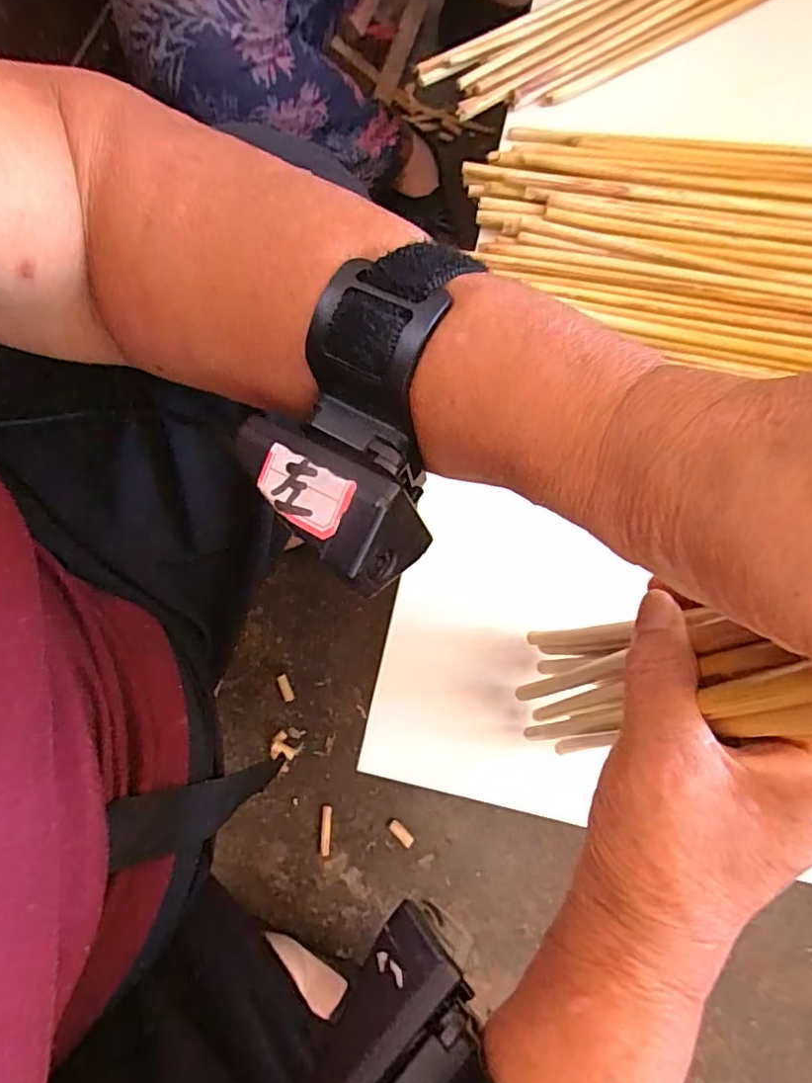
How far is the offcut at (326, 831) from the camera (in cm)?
58.1
